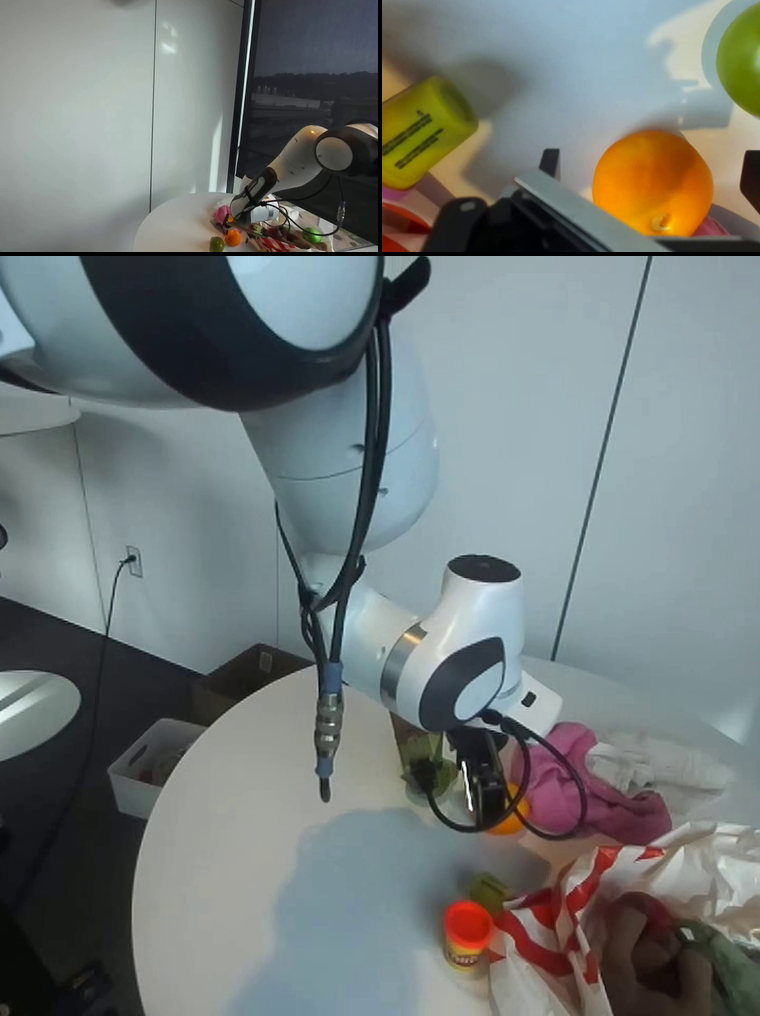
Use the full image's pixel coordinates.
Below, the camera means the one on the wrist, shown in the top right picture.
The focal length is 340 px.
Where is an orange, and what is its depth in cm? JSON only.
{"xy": [654, 182], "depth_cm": 19.5}
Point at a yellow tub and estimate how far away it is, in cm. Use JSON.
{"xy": [413, 135], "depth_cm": 17.0}
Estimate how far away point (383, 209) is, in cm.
19.8
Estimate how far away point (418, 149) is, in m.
0.173
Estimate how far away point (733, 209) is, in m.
0.291
